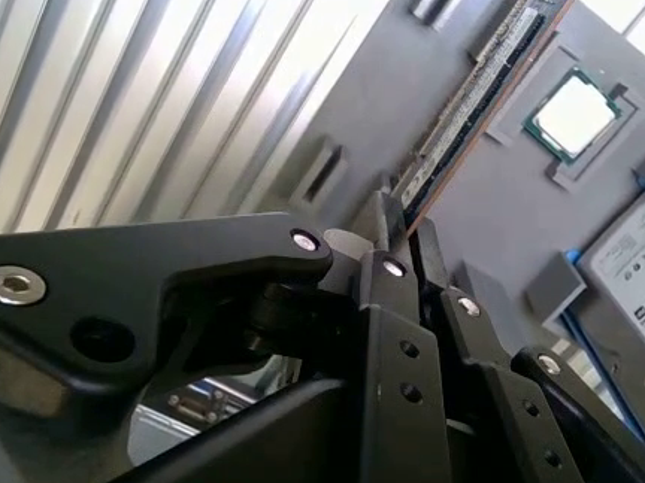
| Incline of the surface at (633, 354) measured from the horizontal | 85 deg |
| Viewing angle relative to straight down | 26 deg |
